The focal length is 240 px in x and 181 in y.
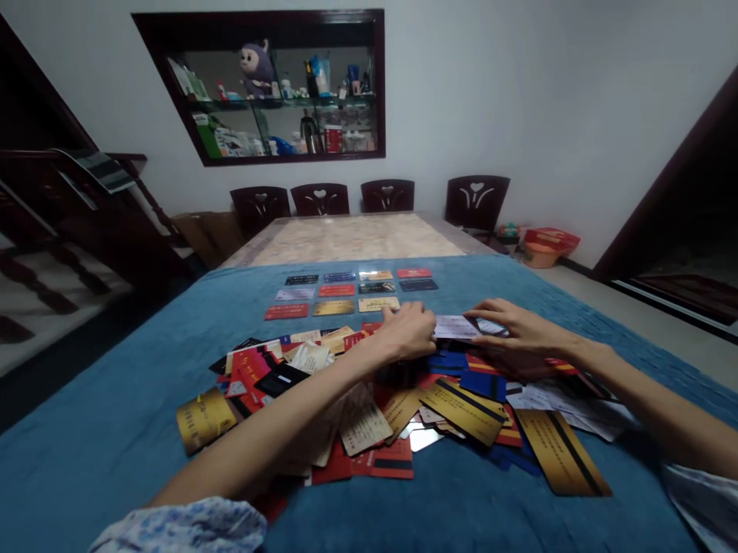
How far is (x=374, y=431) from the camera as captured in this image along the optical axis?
0.883 ft

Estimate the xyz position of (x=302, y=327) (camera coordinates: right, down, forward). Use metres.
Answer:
(-0.129, 0.132, 0.467)

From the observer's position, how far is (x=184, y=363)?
1.285 feet

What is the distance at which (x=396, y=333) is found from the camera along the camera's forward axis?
0.292 meters

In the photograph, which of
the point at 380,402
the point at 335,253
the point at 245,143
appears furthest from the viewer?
the point at 245,143

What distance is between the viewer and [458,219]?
190.3 centimetres

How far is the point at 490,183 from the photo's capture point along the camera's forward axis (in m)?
1.732

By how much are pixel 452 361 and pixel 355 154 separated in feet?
6.592

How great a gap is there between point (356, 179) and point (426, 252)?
131.3 centimetres

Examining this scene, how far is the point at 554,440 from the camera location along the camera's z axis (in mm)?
265

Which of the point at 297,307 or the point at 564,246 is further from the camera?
the point at 564,246

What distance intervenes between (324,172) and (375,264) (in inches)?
58.69

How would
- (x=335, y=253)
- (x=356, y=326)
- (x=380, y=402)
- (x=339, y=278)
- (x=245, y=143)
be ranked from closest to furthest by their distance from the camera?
(x=380, y=402) < (x=356, y=326) < (x=339, y=278) < (x=335, y=253) < (x=245, y=143)

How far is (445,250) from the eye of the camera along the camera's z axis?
843mm

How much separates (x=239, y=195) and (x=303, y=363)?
2.015 meters

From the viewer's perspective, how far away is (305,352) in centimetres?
38.8

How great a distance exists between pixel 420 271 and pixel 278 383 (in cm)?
48.5

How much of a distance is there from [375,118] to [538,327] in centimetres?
199.9

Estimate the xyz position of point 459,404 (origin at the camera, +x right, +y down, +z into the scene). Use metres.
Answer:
(0.109, 0.205, 0.292)

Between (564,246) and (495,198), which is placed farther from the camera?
(564,246)

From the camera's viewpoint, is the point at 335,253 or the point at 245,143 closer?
the point at 335,253

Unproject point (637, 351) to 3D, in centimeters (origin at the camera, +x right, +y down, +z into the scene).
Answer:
(42.9, 16.1, 39.4)

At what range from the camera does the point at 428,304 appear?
0.520 meters
